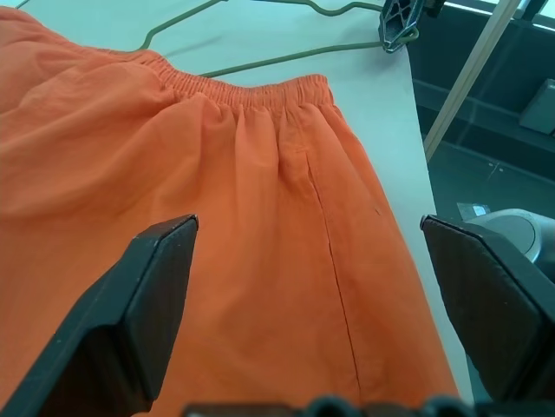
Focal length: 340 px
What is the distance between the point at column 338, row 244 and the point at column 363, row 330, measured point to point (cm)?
4.1cm
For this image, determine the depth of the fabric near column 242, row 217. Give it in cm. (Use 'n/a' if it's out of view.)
17.2cm
